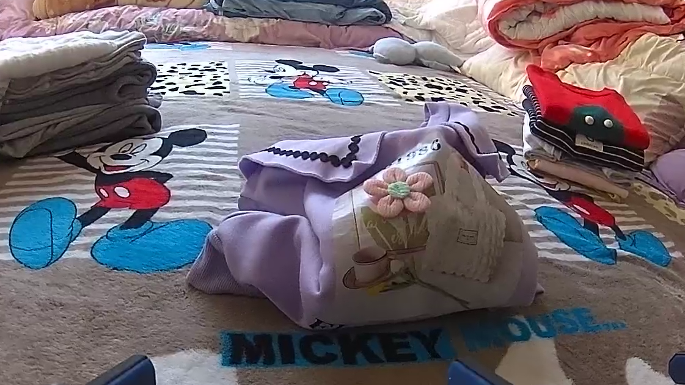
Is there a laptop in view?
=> No, there isn't.
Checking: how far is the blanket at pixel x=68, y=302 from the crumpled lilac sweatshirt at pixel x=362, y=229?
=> 224 mm
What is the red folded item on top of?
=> It is on top of a stack of folded clothes on the right.
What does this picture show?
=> A crumpled lilac garment lies on a cartoon-print blanket, with stacks of folded clothes and bedding around it.
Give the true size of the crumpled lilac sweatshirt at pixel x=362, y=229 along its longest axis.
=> 225 mm
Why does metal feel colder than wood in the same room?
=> Metal conducts heat away from your skin faster than wood does.
